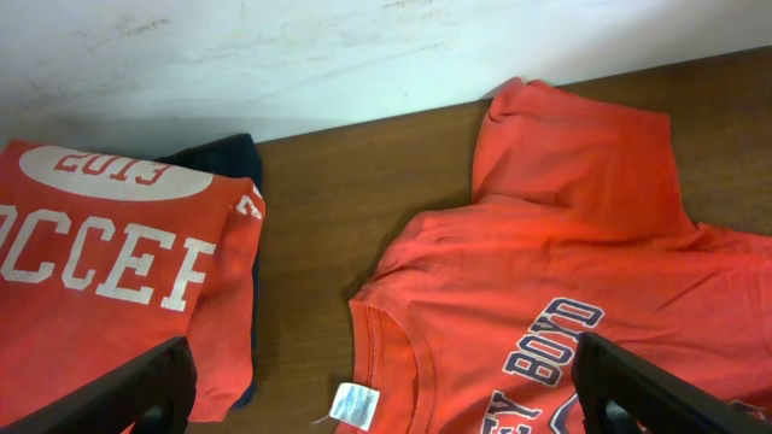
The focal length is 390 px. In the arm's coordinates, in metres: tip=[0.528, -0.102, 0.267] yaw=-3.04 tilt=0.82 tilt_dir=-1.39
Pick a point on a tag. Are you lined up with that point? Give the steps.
Tag: at (355, 403)
Going straight down, the gripper lands at: (411, 362)
Gap right in the picture ~ -0.049 m
Gap up in the picture ~ -0.034 m
Picture right, in the arm's axes = (cos(yaw), sin(yaw)) = (cos(-3.04), sin(-3.04)) = (-0.995, -0.101)
Picture up, in the arm's axes = (-sin(yaw), cos(yaw)) = (0.101, -0.995)
Move = gap right * picture right + gap up * picture up = -0.049 * (-0.995, -0.101) + (-0.034) * (0.101, -0.995) = (0.045, 0.039) m
New position = tip + move = (0.528, -0.102) + (0.045, 0.039) = (0.573, -0.063) m
Distance to move = sqrt(0.045**2 + 0.039**2) = 0.060 m
Lined up (within 0.02 m)? 0.060 >= 0.02, so no
